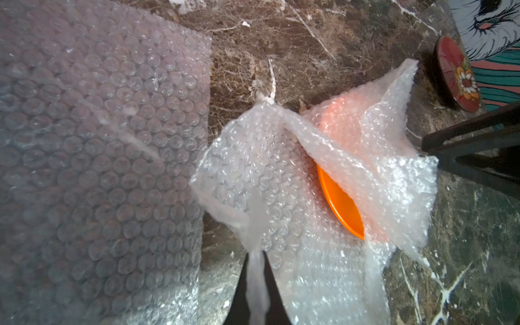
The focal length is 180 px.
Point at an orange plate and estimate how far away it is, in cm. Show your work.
Location: (342, 204)
Edge pixels: (316, 166), (363, 237)
Size in pixels = √((363 - 316)² + (237 - 166)²) = 85 px
Physical size ≈ 6.9 cm
Distance = focal length · physical size / size in pixels = 180 · 6.9 / 85 = 14.6 cm
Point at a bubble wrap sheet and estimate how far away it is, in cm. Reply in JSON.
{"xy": [361, 152], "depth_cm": 15.4}
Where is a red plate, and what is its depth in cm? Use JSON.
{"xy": [454, 63], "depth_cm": 40.0}
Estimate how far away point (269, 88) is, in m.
0.188
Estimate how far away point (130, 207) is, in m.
0.119
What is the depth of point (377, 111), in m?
0.162
